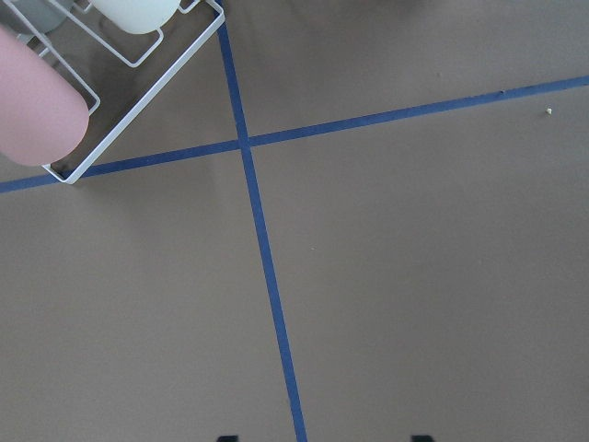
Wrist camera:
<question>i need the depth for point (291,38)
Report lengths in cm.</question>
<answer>43.2 cm</answer>
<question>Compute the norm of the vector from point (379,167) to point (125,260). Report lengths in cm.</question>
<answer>26.5 cm</answer>
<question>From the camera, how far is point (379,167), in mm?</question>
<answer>428 mm</answer>
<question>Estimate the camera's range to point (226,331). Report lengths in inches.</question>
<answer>16.3 in</answer>
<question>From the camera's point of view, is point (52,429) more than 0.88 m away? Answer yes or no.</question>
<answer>no</answer>
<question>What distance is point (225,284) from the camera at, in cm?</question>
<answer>41.6 cm</answer>
